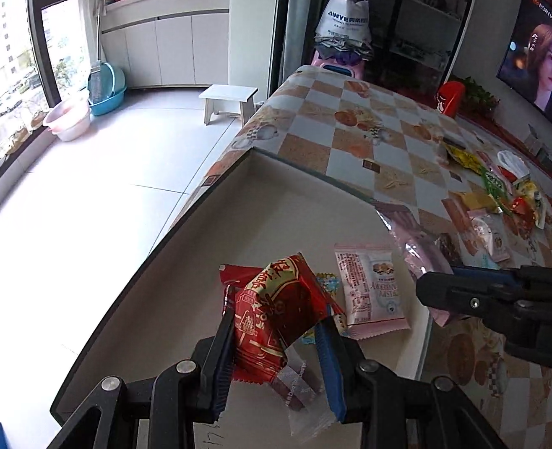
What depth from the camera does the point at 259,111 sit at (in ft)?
1.29

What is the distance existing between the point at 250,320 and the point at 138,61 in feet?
7.08

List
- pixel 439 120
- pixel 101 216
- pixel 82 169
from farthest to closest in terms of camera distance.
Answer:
pixel 82 169 > pixel 101 216 > pixel 439 120

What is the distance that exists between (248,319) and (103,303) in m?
0.89

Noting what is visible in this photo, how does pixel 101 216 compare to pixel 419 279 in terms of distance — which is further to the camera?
pixel 101 216

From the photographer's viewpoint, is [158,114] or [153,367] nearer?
[153,367]

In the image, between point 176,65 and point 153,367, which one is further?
point 176,65

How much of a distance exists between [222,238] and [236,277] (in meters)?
0.04

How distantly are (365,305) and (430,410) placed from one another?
13.1cm

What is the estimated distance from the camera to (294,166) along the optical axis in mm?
247

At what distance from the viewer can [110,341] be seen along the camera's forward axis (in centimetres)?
13.9

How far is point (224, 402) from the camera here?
0.231 feet

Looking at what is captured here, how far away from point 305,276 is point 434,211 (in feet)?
0.89

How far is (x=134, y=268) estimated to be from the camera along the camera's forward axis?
821 millimetres

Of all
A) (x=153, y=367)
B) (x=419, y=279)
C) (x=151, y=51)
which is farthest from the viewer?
(x=151, y=51)

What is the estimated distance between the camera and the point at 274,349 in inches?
3.41

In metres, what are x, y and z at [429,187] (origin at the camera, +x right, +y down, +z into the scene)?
(0.220, -0.059, 0.322)

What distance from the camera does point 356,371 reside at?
2.76 inches

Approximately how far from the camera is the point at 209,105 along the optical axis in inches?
52.16

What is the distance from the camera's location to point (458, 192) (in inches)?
12.88

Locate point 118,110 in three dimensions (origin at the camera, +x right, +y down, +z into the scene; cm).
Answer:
(-116.3, -89.1, 153.6)

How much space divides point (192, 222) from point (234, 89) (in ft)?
4.39

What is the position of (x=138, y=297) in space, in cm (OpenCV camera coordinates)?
(-10.0, 5.0, 16.1)
